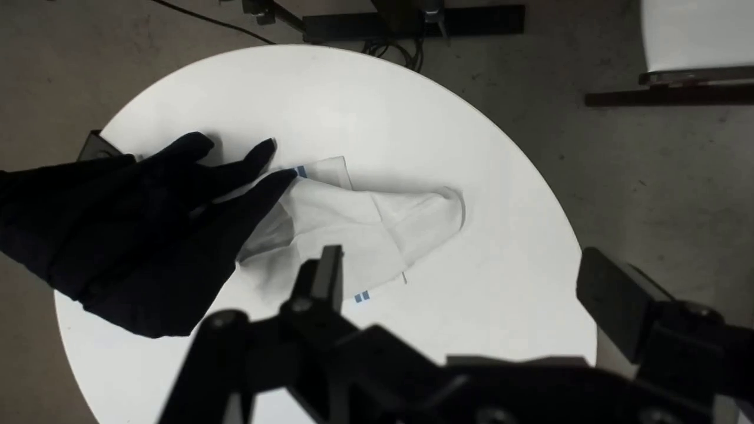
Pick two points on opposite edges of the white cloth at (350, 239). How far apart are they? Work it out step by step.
Actual span ~ 18.3 cm
Opposite edges: (349, 178), (351, 298)
Apparent span = sqrt((351 - 349)**2 + (298 - 178)**2) = 120 px
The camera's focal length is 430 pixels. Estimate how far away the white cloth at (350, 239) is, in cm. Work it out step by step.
Depth = focal length * actual span / apparent span = 430 * 18.3 / 120 = 65.6 cm
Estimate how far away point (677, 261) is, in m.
1.25
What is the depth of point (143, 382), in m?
0.81
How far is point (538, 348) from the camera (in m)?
0.66
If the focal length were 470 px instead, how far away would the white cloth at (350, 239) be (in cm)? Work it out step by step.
Depth = focal length * actual span / apparent span = 470 * 18.3 / 120 = 71.7 cm
